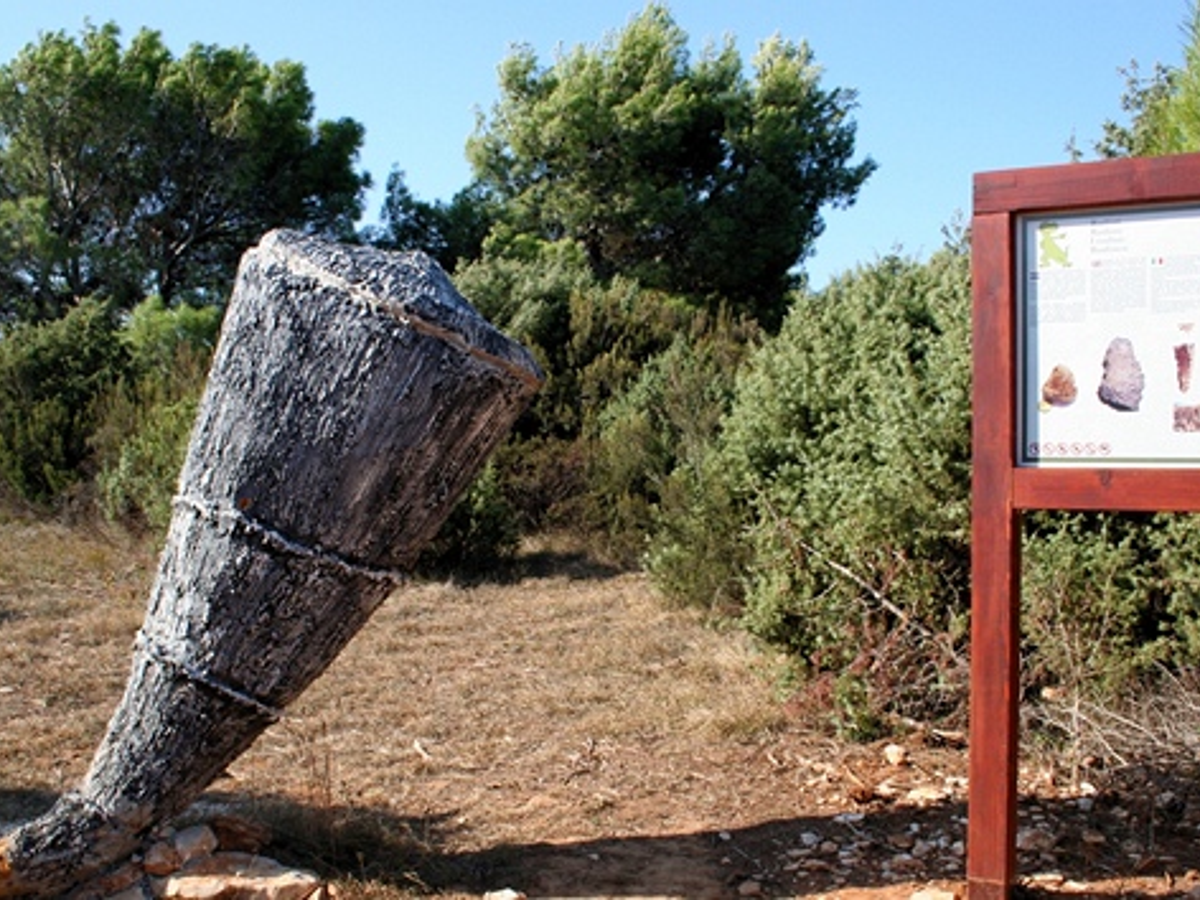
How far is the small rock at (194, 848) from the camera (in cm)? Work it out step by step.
Opposite edges: (175, 850), (215, 835)
Real span ≈ 12.4 cm
Span in pixels = √((215 − 175)² + (850 − 835)²) = 43 px
Focal length ≈ 1250 px
Depth = focal length × real span / span in pixels = 1250 × 12.4 / 43 = 360.5 cm
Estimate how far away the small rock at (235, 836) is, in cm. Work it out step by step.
Opposite edges: (213, 832), (269, 835)
Real span ≈ 17.1 cm
Span in pixels = √((269 − 213)² + (835 − 832)²) = 56 px
Depth = focal length × real span / span in pixels = 1250 × 17.1 / 56 = 381.7 cm
